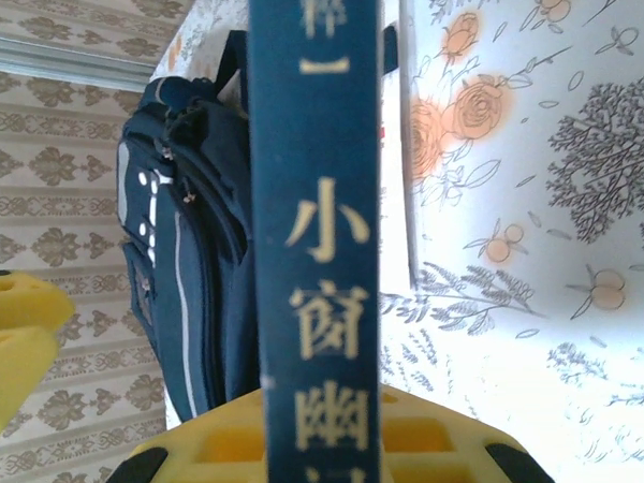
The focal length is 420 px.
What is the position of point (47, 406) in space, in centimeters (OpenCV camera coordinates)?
(-46.4, 27.9, 70.1)

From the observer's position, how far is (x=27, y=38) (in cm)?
66.2

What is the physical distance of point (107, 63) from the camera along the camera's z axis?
2.451 feet

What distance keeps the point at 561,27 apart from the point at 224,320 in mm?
252

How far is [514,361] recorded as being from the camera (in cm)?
18.8

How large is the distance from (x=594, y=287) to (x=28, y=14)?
77.6 cm

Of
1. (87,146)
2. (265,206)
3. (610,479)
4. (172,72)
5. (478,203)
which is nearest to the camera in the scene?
(265,206)

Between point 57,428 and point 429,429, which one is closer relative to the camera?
point 429,429

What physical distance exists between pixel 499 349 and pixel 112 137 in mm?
794

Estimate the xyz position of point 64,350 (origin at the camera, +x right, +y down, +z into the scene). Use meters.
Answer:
(-0.446, 0.189, 0.719)

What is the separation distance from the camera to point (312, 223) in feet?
0.14

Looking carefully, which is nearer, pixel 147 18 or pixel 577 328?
pixel 577 328

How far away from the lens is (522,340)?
185mm

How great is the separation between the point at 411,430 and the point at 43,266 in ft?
2.64

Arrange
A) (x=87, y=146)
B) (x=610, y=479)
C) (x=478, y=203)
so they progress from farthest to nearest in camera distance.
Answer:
(x=87, y=146)
(x=478, y=203)
(x=610, y=479)

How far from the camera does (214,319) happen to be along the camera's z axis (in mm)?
296

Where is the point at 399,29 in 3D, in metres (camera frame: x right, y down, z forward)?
(0.043, -0.118, 0.230)

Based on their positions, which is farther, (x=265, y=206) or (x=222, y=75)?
(x=222, y=75)

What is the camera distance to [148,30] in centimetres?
66.8

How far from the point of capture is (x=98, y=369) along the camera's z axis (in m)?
0.75

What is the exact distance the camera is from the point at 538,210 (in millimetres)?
176

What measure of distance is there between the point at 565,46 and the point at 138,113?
16.69 inches

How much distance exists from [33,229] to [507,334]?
2.534 feet
